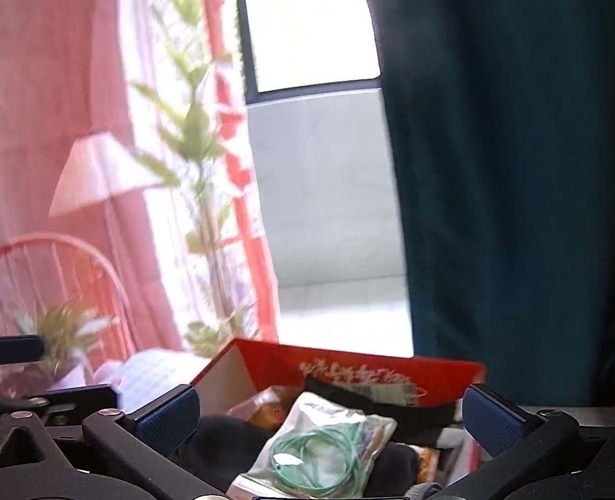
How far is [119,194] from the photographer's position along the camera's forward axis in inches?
28.45

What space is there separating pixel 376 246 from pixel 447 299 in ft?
5.502

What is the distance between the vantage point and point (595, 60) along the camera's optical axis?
0.291m

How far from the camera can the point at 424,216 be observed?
0.475 metres

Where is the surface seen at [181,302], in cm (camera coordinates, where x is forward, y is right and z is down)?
(89.2, -28.8, 11.5)

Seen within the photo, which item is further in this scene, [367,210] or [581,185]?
[367,210]

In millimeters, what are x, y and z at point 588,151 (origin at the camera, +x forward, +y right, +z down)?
(332, 282, -109)

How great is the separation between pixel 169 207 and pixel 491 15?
0.720 m

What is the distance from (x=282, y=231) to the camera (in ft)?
7.224

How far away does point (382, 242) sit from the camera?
2.153 meters

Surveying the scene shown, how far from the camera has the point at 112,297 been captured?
0.712 metres

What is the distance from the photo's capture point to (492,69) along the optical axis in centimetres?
37.0

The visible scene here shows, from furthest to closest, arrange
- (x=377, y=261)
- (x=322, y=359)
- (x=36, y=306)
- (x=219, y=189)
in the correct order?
1. (x=377, y=261)
2. (x=219, y=189)
3. (x=36, y=306)
4. (x=322, y=359)

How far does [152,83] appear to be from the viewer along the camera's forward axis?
772 mm

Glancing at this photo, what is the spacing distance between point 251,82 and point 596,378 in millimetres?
2081

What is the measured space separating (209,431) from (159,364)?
0.397 m

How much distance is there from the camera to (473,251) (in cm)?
46.8

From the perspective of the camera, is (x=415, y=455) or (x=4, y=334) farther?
(x=4, y=334)

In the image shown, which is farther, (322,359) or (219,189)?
(219,189)

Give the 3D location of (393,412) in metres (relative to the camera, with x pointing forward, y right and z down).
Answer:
(0.403, 0.092, 0.173)

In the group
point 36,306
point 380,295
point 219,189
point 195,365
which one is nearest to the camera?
point 36,306

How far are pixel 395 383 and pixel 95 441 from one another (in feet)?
1.315

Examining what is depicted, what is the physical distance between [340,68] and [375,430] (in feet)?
6.533
